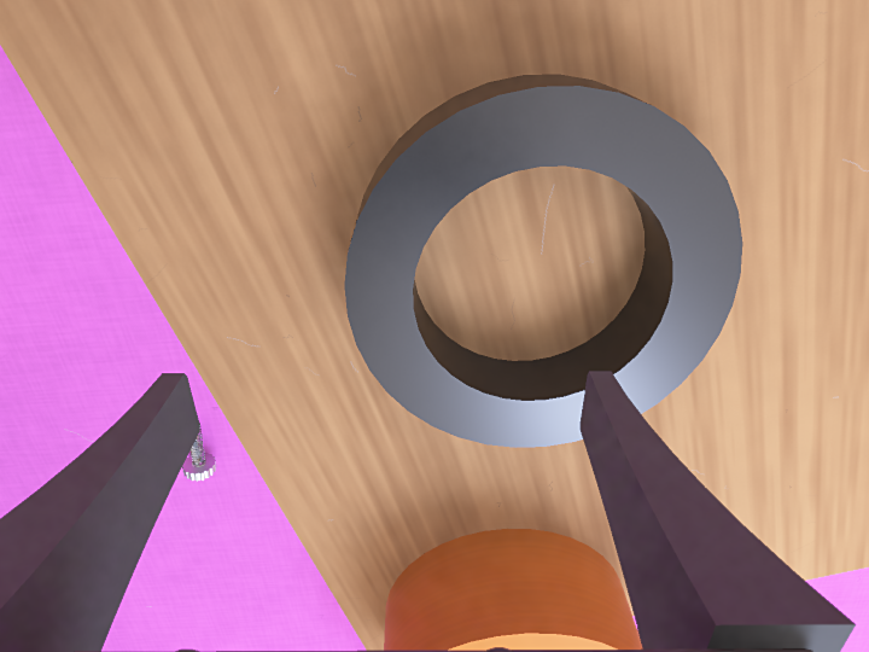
**Question:** How far should I advance the hand so its fingertips are level with the roll of tape at column 499, row 145? Give it in cm.
**Answer:** 5.0cm

**Question:** Would moving the gripper 4cm in its pointing direction leave it still before the bolt? Answer yes or no.
**Answer:** yes

**Question:** I want to point straight at the bolt. In my camera view, up or down?
**Answer:** down

**Question:** Left or right: which way must the jaws travel to line up with the roll of tape at column 499, row 145?
**Answer:** right

**Question:** What's the lateral misalignment of the bolt relative to the jaws? Give it in cm.
**Answer:** left: 7.8cm

**Question:** how far left or right do the fingers have to go to be in line with the spot at pixel column 544, row 231
Give it in cm.
**Answer:** right: 4.6cm

**Question:** How far do I shift left or right to line up with the spot at pixel column 299, row 553? Give it in cm.
**Answer:** left: 4.9cm

